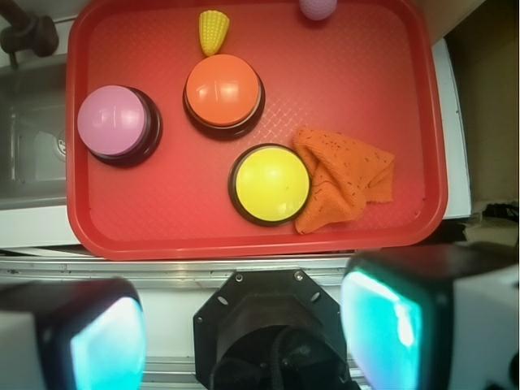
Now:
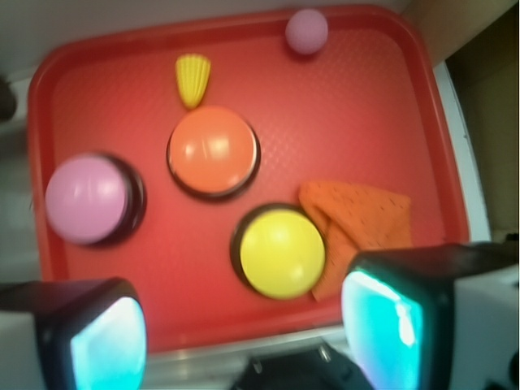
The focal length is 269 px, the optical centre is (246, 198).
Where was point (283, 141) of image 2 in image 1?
[287, 94]
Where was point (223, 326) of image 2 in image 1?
[214, 245]
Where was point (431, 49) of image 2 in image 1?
[430, 27]
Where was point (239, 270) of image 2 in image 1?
[234, 196]
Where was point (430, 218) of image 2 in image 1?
[412, 178]
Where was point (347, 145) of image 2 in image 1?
[343, 104]
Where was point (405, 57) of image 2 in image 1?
[408, 33]
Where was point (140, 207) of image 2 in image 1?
[156, 137]
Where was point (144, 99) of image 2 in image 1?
[169, 46]
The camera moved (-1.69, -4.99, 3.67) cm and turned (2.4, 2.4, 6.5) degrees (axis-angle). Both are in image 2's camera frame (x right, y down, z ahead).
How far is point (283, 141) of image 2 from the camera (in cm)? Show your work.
Same point in image 1: (287, 94)
Lens distortion: small
Without the rotation = (287, 94) rotated by (-2.4, -2.4, -6.5) degrees = (264, 104)
Disparity in y = 104 - 141 = -37 px
Pixels from centre = 104 - 198 = -94 px
Depth = (focal length * move down - pixels from centre * move ahead) / disparity = (269 * (-4.99) - (-94) * 3.67) / (-37) = (-1342.31 - (-344.98)) / (-37) = -997.33 / (-37) = 27.0 cm
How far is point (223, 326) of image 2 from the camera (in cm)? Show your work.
Same point in image 1: (214, 245)
Lens distortion: small
Without the rotation = (214, 245) rotated by (-2.4, -2.4, -6.5) degrees = (208, 261)
Disparity in y = 261 - 326 = -65 px
Pixels from centre = 261 - 198 = 63 px
Depth = (focal length * move down - pixels from centre * move ahead) / disparity = (269 * (-4.99) - 63 * 3.67) / (-65) = (-1342.31 - 231.21) / (-65) = -1573.52 / (-65) = 24.2 cm
